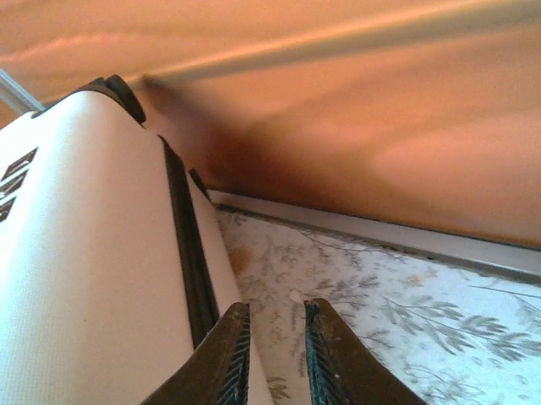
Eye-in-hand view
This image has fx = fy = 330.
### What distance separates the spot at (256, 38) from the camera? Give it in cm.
About 24.1 centimeters.

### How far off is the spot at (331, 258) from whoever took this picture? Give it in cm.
Somewhere near 32.6 centimeters.

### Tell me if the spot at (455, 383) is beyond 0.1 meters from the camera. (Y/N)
Y

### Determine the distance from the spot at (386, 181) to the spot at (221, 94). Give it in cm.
Around 17.6 centimeters, point to point.

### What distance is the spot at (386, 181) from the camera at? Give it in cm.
Its depth is about 29.2 centimeters.

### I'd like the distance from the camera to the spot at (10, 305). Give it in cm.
Maybe 13.0 centimeters.

